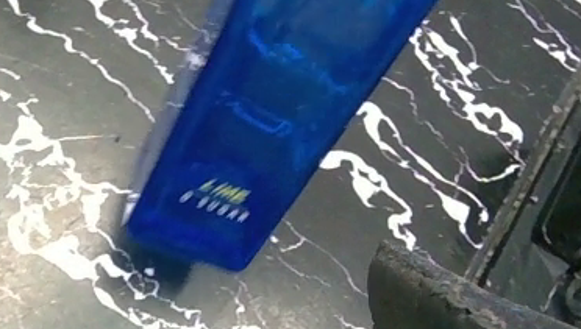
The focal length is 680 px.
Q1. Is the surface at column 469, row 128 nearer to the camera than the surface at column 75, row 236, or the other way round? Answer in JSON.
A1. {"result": "surface at column 75, row 236"}

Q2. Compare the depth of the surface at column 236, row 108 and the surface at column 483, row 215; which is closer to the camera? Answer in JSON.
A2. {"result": "surface at column 236, row 108"}

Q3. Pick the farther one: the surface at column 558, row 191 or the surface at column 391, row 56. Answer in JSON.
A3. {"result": "surface at column 558, row 191"}

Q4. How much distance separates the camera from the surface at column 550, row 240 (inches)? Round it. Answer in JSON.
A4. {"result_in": 18}

